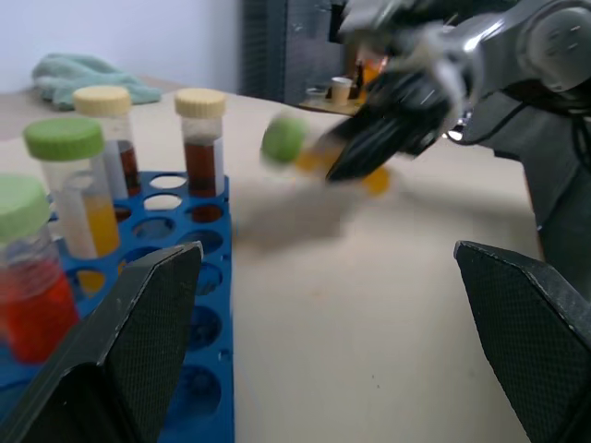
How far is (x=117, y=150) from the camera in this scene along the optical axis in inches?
9.90

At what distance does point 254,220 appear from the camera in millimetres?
330

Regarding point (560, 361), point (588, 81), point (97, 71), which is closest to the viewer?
point (560, 361)

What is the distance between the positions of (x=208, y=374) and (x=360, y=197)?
0.26 metres

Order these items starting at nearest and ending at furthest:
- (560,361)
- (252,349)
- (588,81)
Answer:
1. (560,361)
2. (252,349)
3. (588,81)

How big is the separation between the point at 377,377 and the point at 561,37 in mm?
267

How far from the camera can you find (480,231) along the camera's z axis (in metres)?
0.35

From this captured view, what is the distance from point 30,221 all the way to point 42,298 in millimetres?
36

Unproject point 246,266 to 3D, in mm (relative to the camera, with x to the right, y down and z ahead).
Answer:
(-37, 33, 280)

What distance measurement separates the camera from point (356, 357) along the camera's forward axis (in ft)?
0.71

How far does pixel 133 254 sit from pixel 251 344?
3.57 inches

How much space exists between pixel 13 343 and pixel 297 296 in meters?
0.16

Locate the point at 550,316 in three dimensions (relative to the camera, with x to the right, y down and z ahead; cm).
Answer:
(4.6, 1.7, 6.4)

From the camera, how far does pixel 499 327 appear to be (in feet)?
0.26

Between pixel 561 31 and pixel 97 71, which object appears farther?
pixel 97 71

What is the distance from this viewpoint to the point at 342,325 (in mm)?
235

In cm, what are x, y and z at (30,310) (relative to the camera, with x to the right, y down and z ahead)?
(-10.3, 3.4, 14.0)

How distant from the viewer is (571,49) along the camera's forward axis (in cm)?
25.7

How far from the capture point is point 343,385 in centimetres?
19.9

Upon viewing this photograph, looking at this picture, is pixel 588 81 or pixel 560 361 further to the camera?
pixel 588 81

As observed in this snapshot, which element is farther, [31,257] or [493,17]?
[493,17]

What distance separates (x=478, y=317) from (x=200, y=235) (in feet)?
0.62

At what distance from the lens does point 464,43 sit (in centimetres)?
26.5
